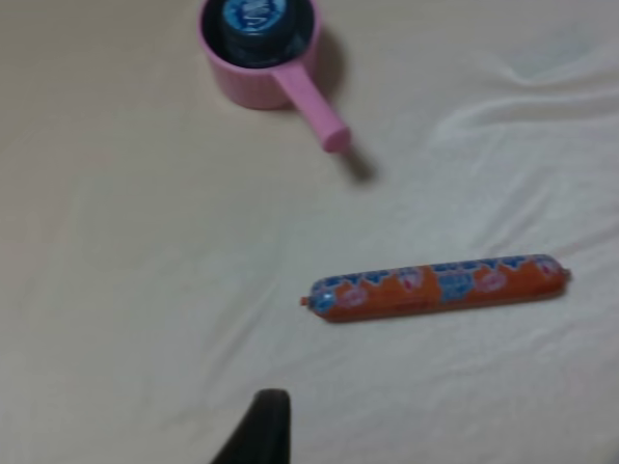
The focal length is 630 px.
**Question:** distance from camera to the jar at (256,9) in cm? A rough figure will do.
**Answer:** Roughly 41 cm.

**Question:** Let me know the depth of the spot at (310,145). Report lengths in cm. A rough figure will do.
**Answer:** Roughly 47 cm.

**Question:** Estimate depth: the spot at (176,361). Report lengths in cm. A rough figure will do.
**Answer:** Roughly 42 cm.

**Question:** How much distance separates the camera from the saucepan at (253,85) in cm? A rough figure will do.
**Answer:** Roughly 44 cm.

